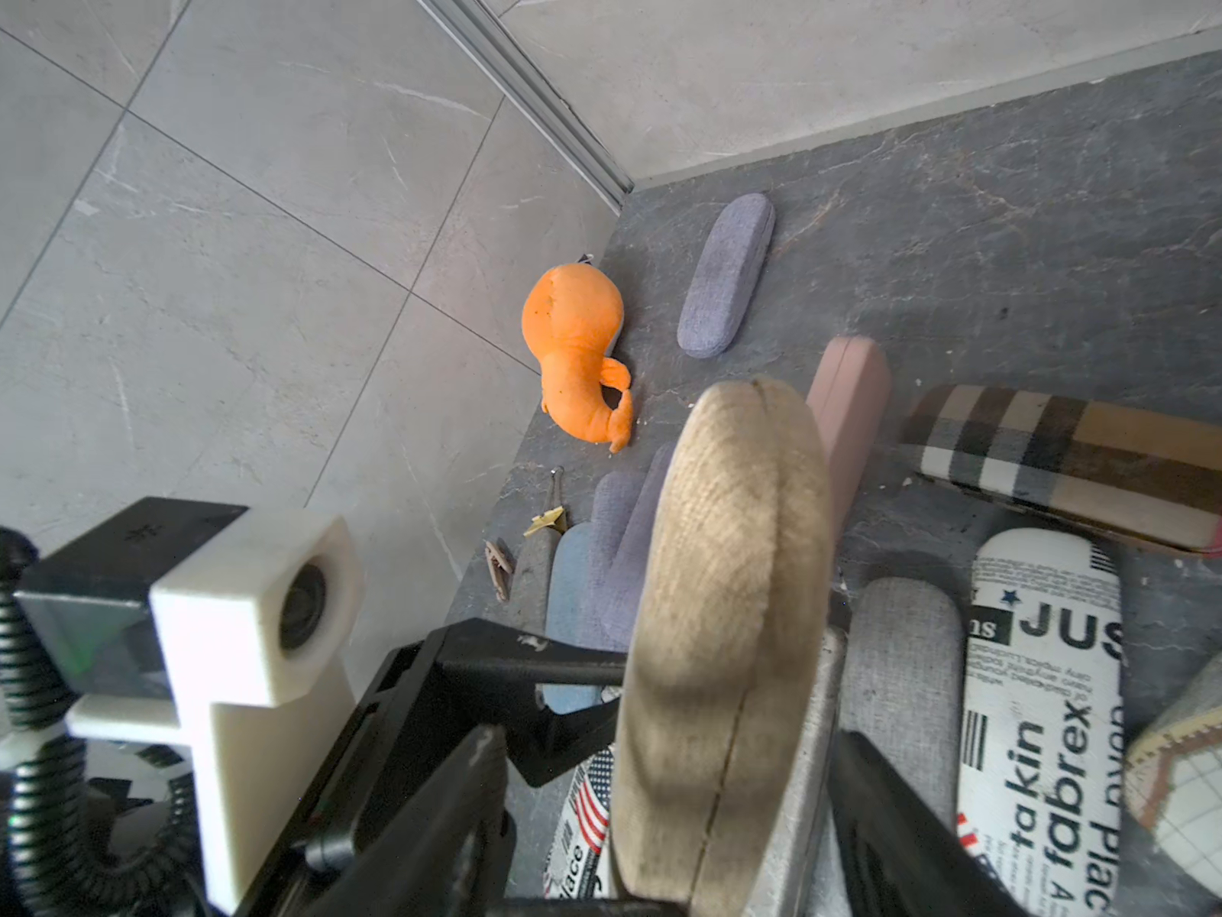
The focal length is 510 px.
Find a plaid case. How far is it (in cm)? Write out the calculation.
Pixel: (1181, 485)
Opposite edges: (1085, 526), (1111, 404)
Apparent size = sqrt((1111 - 1085)**2 + (526 - 404)**2) = 125 px
Real size ~ 6.0 cm
Distance from the camera = focal length * real size / apparent size = 510 * 6.0 / 125 = 24.5 cm
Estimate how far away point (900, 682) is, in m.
0.27
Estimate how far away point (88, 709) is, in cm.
9.7
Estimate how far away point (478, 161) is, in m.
0.64
